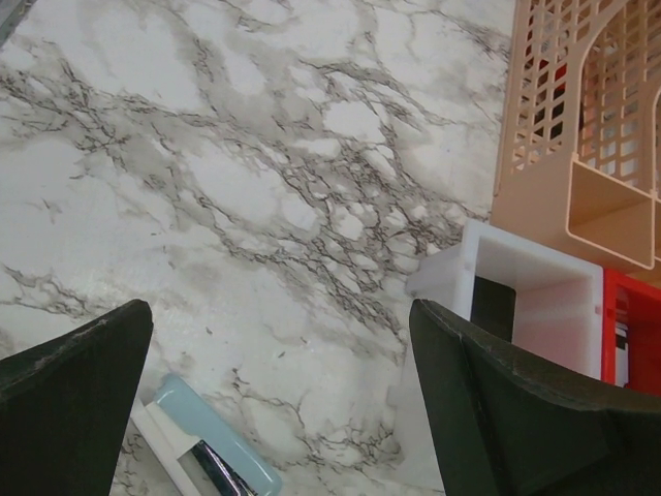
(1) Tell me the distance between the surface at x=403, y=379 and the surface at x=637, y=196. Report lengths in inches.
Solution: 9.4 in.
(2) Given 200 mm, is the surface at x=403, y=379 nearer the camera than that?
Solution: No.
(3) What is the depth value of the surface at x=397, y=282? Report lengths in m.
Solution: 0.372 m.
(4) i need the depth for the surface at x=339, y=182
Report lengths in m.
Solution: 0.377 m.
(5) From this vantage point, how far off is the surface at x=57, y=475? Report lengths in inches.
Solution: 3.4 in.
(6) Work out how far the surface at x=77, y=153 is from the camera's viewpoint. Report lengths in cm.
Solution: 31.0 cm.
